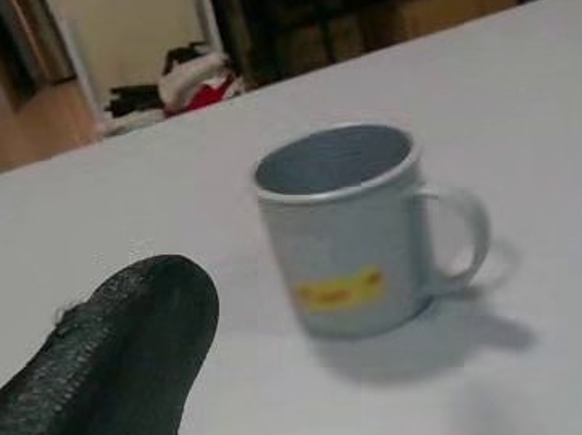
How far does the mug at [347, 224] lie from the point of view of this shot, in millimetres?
284 millimetres
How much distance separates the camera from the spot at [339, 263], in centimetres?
29.3 centimetres
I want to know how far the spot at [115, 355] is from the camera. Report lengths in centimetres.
7.4 centimetres
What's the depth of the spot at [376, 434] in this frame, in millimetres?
265 millimetres
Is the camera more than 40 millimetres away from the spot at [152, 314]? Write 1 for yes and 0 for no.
1
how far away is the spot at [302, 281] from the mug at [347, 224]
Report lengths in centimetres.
3.8 centimetres
